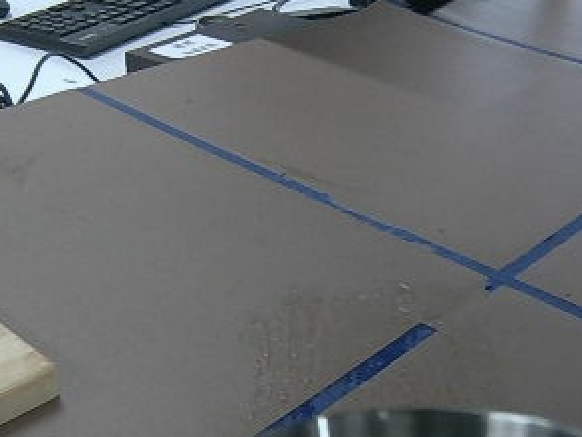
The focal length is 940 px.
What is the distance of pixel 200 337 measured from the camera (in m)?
0.469

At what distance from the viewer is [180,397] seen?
426 mm

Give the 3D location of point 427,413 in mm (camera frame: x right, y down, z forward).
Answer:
(21, 31, 144)

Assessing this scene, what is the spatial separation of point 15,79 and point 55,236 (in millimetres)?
567

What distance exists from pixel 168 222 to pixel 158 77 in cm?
25.8

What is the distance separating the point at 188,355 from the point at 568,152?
1.237 ft

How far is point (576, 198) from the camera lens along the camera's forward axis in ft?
2.061

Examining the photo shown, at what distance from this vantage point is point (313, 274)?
20.73 inches

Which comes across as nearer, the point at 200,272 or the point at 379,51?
the point at 200,272

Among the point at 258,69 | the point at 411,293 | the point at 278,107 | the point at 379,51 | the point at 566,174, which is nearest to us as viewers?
the point at 411,293

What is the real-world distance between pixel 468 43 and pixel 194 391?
60.2 cm

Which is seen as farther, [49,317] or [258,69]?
[258,69]

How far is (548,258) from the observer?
1.815ft

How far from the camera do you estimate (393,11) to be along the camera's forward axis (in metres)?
1.021

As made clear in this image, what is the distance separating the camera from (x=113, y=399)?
42.3 cm

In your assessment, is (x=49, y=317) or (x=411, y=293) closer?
(x=49, y=317)

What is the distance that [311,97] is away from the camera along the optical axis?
2.543 feet

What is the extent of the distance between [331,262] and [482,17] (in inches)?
22.12

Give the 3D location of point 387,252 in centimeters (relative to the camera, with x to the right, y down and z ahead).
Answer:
(5.7, 2.0, 55.3)

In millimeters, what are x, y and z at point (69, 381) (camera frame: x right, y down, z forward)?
(-102, 75, 434)

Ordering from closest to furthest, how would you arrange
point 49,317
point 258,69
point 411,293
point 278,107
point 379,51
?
point 49,317, point 411,293, point 278,107, point 258,69, point 379,51

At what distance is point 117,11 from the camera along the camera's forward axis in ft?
4.134
